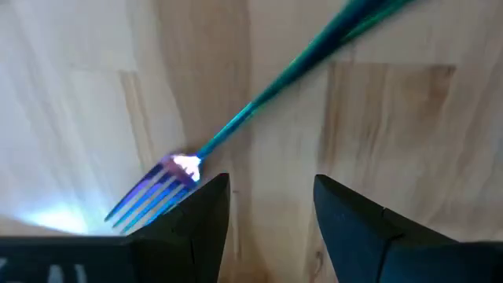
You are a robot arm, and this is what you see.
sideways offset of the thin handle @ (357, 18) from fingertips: 28 millimetres right
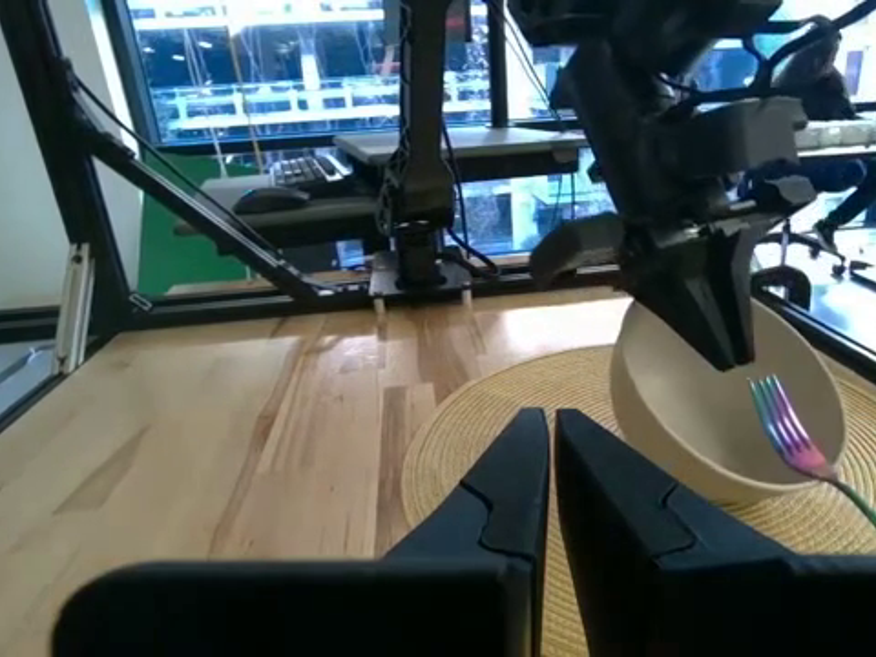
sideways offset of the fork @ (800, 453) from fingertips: 156 millimetres right
